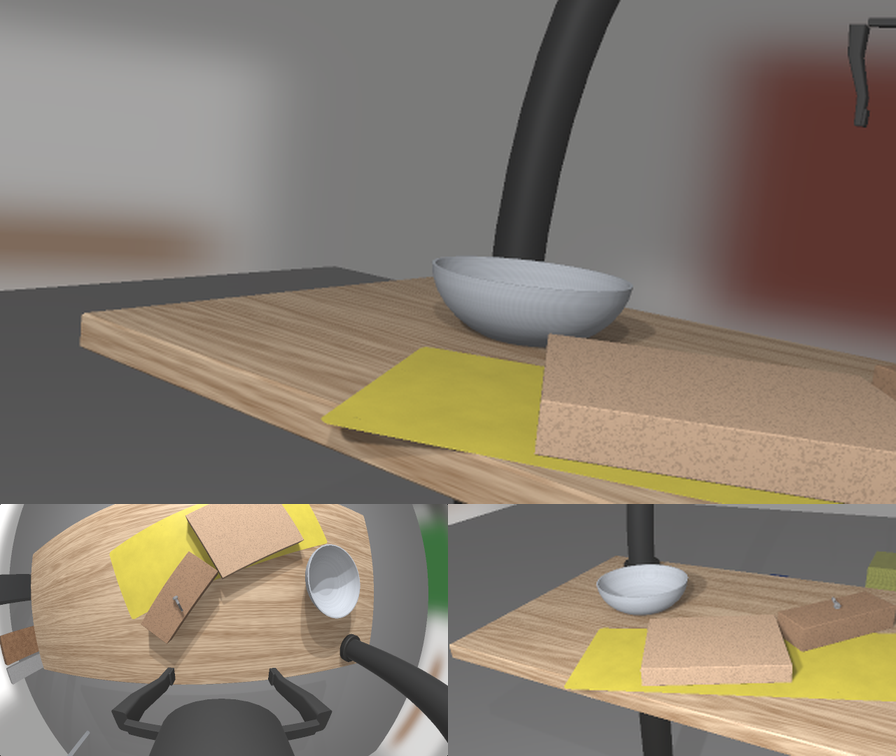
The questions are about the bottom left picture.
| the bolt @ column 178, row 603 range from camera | 312 mm |
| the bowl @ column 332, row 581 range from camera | 360 mm |
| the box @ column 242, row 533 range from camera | 306 mm |
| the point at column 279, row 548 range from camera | 315 mm |
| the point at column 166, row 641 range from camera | 337 mm |
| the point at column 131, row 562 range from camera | 336 mm |
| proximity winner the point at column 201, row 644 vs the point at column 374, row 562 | the point at column 201, row 644 |
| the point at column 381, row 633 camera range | 1356 mm |
